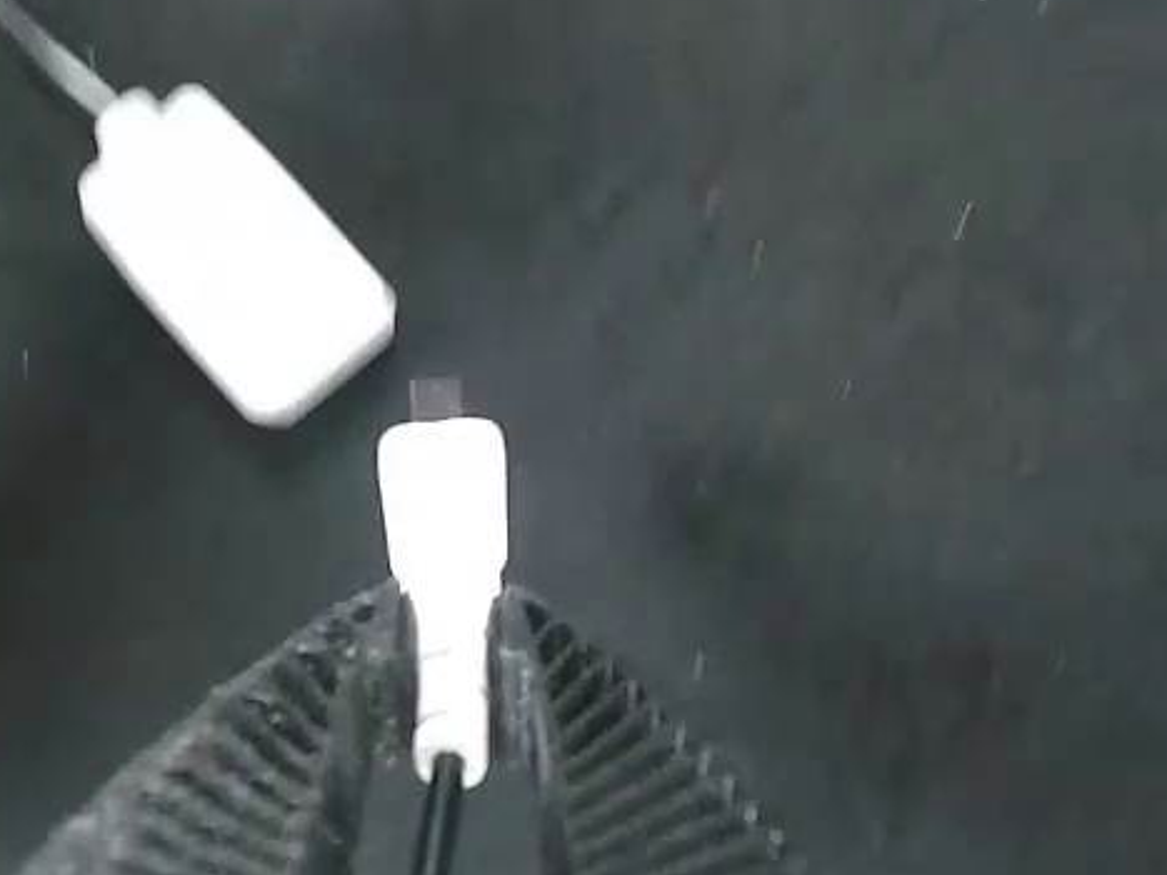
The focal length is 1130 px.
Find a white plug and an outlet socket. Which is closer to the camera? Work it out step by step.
White plug: pixel (441, 508), depth ≈ 12.8 cm
Outlet socket: pixel (238, 253), depth ≈ 18.8 cm
Comparison: 12.8 < 18.8
Answer: white plug
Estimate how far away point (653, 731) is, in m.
0.103
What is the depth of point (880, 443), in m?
0.208
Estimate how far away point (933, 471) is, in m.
0.209
